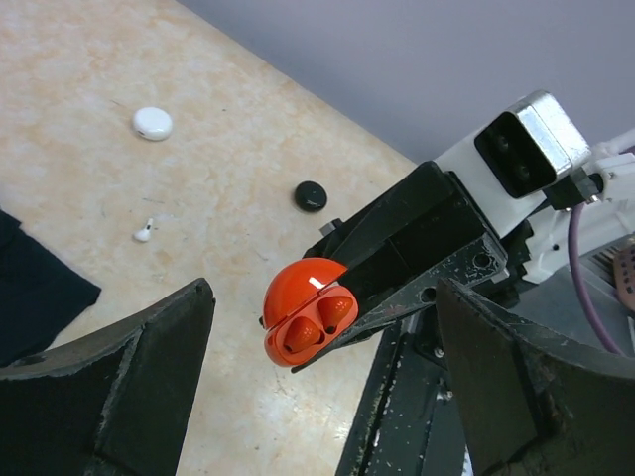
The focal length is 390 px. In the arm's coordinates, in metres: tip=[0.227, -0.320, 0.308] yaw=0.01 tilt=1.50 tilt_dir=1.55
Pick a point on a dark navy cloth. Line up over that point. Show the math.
Dark navy cloth: pixel (45, 295)
Where the gripper would land: (304, 313)
Error right in the picture ≈ -0.167 m
Error up in the picture ≈ 0.082 m
Picture right, in the arm's axes = (cos(yaw), sin(yaw)) = (cos(0.01), sin(0.01)) = (1.000, 0.010)
Picture up, in the arm's axes = (-sin(yaw), cos(yaw)) = (-0.010, 1.000)
Move = error right × picture right + error up × picture up = -0.167 × (1.000, 0.010) + 0.082 × (-0.010, 1.000) = (-0.168, 0.080) m
New position = tip + move = (0.227, -0.320) + (-0.168, 0.080) = (0.059, -0.240) m
Length of the move = √((-0.168)² + 0.080²) = 0.186 m
Lined up before moving (within 0.02 m)? 0.186 ≥ 0.02, so no
